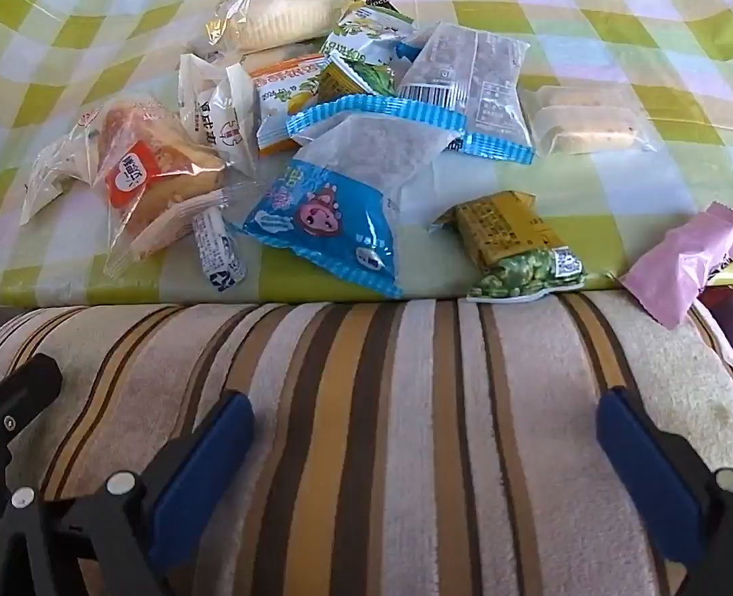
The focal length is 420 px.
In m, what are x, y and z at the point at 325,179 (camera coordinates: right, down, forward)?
(-0.017, -0.046, 0.157)

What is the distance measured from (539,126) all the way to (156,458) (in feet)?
0.67

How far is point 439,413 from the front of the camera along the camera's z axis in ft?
0.36

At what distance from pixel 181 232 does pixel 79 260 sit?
0.09 m

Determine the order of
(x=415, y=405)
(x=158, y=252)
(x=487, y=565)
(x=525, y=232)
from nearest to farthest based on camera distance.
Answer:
(x=487, y=565) → (x=415, y=405) → (x=525, y=232) → (x=158, y=252)

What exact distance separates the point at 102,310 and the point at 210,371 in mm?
96

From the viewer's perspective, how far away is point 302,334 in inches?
5.64

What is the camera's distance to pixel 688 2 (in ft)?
0.75

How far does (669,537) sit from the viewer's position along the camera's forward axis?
0.06 metres

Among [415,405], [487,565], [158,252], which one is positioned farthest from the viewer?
[158,252]

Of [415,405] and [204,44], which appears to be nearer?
[415,405]

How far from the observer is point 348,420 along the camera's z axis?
109mm

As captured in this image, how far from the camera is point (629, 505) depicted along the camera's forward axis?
76 millimetres

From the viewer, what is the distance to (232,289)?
7.31 inches

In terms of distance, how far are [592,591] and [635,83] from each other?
291mm

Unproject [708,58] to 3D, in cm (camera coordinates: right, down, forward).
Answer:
(28.3, -20.5, 21.7)

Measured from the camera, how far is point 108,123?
177 mm

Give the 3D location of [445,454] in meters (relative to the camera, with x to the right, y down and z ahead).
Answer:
(0.019, 0.040, 0.098)

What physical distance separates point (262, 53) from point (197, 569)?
271mm

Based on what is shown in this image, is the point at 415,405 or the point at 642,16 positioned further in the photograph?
the point at 642,16

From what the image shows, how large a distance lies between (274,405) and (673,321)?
5.91 inches

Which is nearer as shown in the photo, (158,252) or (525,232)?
(525,232)

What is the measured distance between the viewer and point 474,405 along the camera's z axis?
109 millimetres
